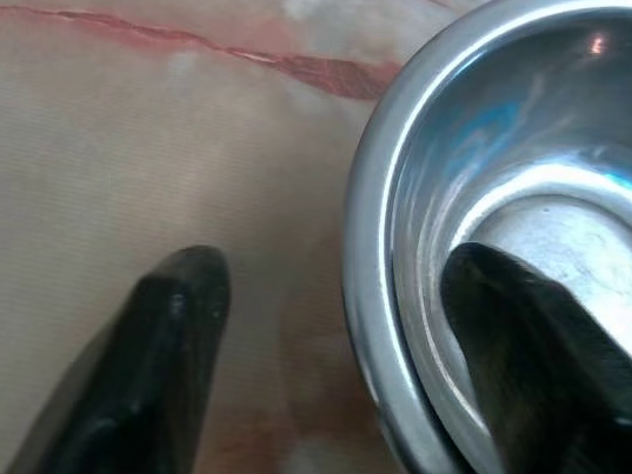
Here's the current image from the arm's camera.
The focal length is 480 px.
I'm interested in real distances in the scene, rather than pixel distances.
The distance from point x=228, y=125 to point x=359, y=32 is 60 mm.
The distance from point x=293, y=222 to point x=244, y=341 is 33 mm.
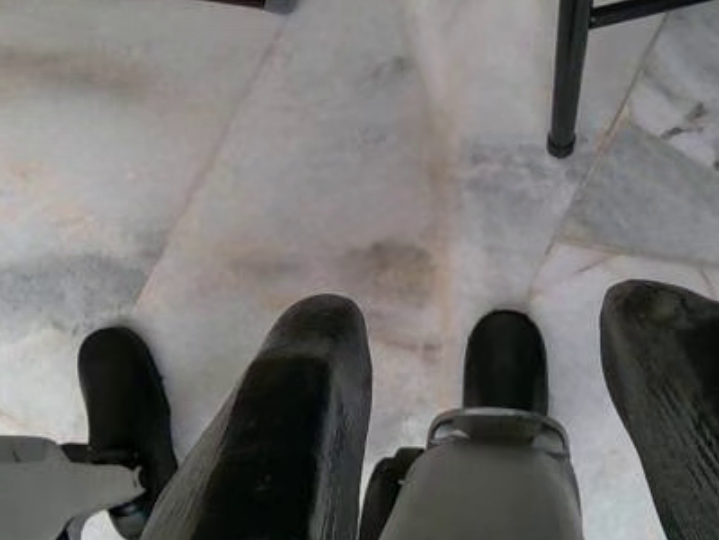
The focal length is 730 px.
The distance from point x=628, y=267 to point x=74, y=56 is 562 mm.
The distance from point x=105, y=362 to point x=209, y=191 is 179 mm.
